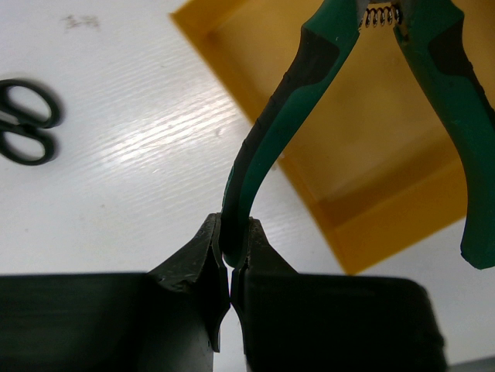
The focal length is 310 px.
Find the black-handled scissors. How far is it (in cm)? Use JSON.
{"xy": [28, 125], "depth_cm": 23.3}
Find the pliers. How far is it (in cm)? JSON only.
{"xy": [428, 25], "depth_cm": 9.2}
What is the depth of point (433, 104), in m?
0.107
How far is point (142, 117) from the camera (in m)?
0.228
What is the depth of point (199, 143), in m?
0.231
